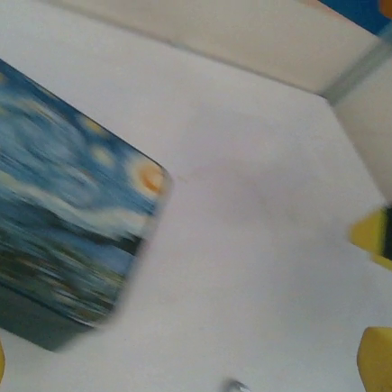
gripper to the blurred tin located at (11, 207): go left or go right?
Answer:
Hmm, left.
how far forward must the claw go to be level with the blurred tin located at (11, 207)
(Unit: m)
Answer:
0.094 m forward.
